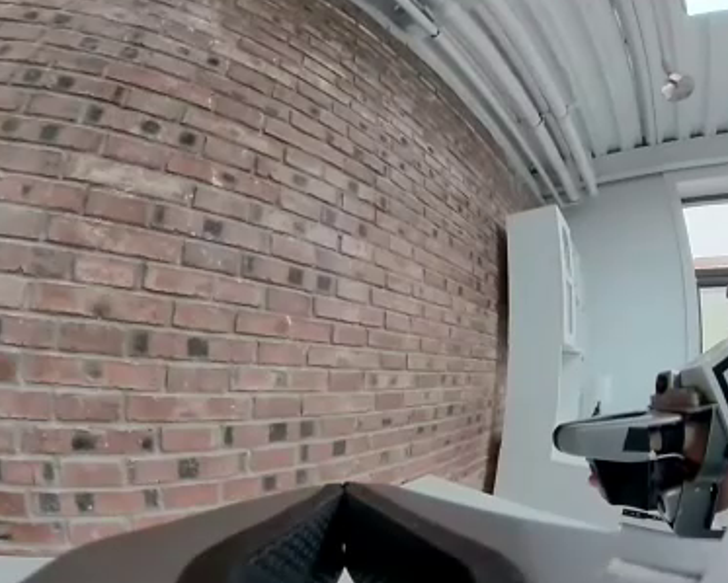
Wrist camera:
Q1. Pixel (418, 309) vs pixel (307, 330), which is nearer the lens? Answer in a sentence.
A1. I'd say pixel (307, 330).

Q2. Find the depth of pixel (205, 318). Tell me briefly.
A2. About 516 millimeters from the camera.

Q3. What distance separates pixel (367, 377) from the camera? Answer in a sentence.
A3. Pixel (367, 377) sits about 781 millimeters away.

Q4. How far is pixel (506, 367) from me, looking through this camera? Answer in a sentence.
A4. The depth is 1474 millimeters.

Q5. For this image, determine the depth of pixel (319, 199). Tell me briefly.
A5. Maybe 744 millimeters.

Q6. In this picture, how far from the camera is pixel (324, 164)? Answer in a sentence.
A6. I'd estimate 775 millimeters.

